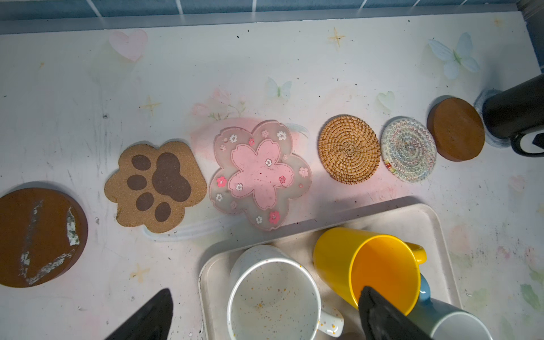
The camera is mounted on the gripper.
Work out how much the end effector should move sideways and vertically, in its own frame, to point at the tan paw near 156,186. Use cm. left: 15.1 cm; down: 3.7 cm
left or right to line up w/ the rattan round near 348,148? right
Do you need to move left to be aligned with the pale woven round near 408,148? no
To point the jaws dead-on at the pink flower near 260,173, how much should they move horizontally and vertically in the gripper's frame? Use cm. left: 0.9 cm; down: 3.4 cm
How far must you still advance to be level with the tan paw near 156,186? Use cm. roughly 16.8 cm
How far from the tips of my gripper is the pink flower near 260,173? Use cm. roughly 20.0 cm
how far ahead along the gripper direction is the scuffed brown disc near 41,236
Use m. roughly 0.113 m
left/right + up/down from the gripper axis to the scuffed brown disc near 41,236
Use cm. left: 27.0 cm; down: 7.0 cm
